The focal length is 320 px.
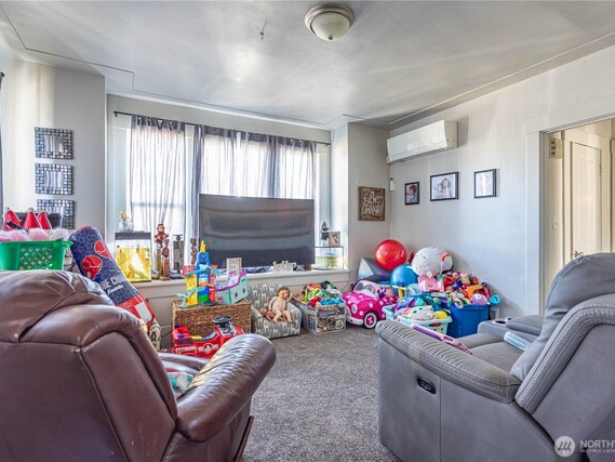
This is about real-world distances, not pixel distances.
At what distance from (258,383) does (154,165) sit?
10.2 feet

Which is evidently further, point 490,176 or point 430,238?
point 430,238

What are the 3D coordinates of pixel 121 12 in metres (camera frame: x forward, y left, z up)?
(2.06, 1.19, 1.40)

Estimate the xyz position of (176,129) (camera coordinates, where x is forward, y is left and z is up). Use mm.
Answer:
(3657, 1483, 1153)

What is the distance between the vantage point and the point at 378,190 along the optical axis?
14.7ft

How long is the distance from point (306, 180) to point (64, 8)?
2.91m

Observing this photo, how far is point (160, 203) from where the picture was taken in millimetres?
3576

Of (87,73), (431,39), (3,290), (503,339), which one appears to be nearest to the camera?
(3,290)

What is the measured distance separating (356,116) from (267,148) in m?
1.20

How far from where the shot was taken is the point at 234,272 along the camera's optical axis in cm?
330

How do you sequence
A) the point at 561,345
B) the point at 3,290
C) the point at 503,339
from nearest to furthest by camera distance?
the point at 3,290 → the point at 561,345 → the point at 503,339

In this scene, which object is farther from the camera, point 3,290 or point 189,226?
point 189,226

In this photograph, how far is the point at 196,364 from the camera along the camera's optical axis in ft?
5.05

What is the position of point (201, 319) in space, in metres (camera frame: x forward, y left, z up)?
(2.81, 0.92, -0.77)

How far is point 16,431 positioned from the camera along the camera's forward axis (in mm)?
643

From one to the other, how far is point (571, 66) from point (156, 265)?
163 inches

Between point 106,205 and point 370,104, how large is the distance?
3032 mm

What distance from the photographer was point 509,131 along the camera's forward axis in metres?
3.15

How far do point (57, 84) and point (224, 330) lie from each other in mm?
2573

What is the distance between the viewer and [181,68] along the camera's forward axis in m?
2.81

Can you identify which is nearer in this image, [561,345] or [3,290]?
[3,290]

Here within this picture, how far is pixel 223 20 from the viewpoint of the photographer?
213 centimetres

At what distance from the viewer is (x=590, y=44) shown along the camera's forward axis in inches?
95.1
